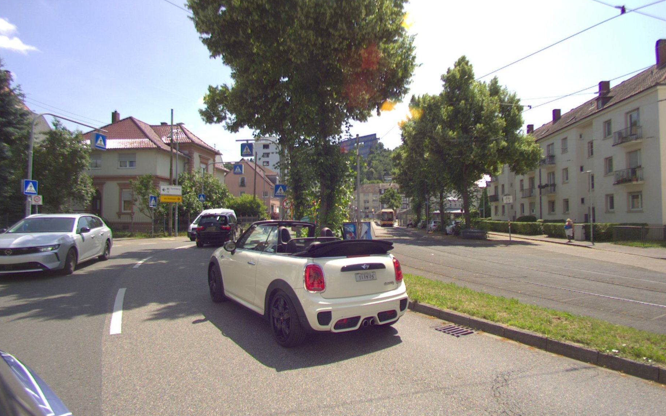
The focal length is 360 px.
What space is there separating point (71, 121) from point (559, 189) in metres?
40.7

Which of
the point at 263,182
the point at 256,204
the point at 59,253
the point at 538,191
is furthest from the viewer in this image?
the point at 263,182

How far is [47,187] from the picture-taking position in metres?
24.7

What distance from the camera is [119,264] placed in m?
10.1

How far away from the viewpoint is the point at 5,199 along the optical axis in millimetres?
28521

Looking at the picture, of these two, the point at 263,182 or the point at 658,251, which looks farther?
the point at 263,182

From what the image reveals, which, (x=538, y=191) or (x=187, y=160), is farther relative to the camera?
(x=538, y=191)

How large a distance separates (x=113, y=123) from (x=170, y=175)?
8.91 meters

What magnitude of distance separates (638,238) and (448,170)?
42.1 feet

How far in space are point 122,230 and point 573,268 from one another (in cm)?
3231

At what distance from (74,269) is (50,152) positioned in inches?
888

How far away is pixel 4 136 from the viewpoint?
29359mm

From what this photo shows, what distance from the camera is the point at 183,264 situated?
10440mm

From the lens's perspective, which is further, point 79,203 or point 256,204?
point 256,204

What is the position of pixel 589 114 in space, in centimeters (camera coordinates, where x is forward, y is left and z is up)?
(3140, -2177, 771)

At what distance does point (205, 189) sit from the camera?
33.7 meters

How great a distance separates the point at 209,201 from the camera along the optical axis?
33.7m

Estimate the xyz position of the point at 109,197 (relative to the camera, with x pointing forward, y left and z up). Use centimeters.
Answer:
(3141, 1966, 86)

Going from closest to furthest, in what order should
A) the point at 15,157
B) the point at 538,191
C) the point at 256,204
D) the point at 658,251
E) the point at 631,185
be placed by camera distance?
the point at 658,251
the point at 15,157
the point at 631,185
the point at 538,191
the point at 256,204

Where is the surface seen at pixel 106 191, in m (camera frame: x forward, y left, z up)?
(31.43, 19.95, 1.42)

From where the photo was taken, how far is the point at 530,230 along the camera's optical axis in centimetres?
3461

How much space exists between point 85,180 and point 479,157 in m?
28.9

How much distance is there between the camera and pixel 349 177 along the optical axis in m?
12.2
